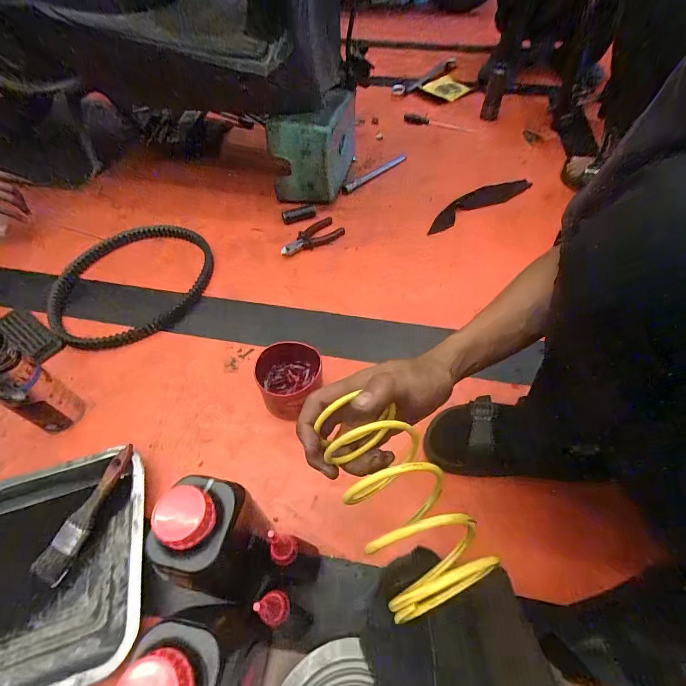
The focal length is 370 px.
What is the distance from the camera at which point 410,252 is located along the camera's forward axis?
945 millimetres

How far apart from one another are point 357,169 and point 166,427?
78.7 centimetres

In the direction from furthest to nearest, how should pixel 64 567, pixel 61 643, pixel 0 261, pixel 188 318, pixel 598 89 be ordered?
pixel 598 89, pixel 0 261, pixel 188 318, pixel 64 567, pixel 61 643

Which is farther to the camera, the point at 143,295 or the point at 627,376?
the point at 143,295

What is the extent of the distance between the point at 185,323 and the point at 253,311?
0.130m

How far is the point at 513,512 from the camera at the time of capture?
0.500 meters

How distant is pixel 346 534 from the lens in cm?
49.1

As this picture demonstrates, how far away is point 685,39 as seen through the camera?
2.607 ft

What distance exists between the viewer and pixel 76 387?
0.641 meters

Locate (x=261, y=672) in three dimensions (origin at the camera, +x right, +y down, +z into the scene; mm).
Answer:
(-87, 353, 399)

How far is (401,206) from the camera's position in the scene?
45.79 inches

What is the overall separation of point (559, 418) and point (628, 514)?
0.130m

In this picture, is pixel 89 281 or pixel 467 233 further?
pixel 467 233

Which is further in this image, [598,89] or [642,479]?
[598,89]

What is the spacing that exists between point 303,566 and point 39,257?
97.4 centimetres

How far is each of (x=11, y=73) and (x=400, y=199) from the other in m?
1.002

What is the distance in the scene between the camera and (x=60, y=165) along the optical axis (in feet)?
3.428

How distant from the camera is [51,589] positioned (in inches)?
18.09

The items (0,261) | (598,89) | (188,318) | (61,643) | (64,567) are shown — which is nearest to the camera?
(61,643)

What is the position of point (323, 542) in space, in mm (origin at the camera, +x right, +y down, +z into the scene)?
(-26, 260, 487)

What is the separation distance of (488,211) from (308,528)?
865 mm

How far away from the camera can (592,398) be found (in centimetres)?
48.5

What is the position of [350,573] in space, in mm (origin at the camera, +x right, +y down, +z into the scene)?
(9, 291, 469)
